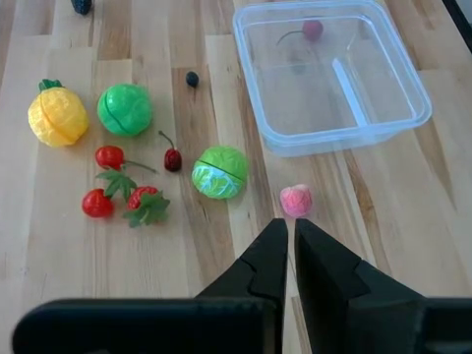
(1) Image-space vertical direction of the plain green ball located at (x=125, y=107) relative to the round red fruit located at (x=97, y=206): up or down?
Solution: up
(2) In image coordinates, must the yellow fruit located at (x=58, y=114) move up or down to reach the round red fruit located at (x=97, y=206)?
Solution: down
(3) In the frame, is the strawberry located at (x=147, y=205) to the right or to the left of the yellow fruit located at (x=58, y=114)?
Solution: right
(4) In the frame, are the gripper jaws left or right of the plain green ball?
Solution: right
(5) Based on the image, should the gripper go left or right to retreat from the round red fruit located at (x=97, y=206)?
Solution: right
